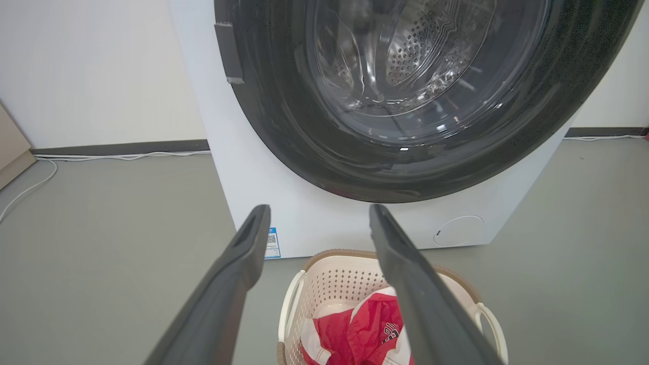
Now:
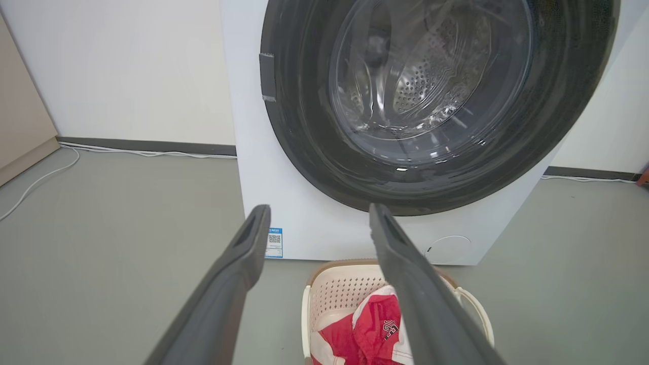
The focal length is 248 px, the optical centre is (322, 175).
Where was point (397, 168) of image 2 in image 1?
[400, 148]
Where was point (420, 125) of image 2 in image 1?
[421, 96]
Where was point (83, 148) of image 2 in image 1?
[60, 158]
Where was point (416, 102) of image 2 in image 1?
[411, 71]
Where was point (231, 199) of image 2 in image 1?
[221, 198]
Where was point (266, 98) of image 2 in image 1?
[232, 80]
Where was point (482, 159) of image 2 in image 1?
[496, 129]
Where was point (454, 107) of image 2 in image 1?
[459, 71]
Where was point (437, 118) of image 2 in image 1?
[438, 86]
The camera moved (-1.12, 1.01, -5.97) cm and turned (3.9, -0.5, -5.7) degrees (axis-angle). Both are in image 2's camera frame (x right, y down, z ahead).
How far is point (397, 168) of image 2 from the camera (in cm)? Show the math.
In image 1: (400, 148)
Lens distortion: small
Corrected for the turn = (400, 148) rotated by (-3.9, 0.5, 5.7) degrees = (404, 173)
Parallax in x = 404 − 397 = 7 px, too small to triangulate
Depth ≈ 43.6 cm
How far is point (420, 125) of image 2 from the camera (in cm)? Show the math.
In image 1: (421, 96)
Lens distortion: small
Corrected for the turn = (421, 96) rotated by (-3.9, 0.5, 5.7) degrees = (428, 124)
Parallax in x = 428 − 420 = 8 px, too small to triangulate
Depth ≈ 44.6 cm
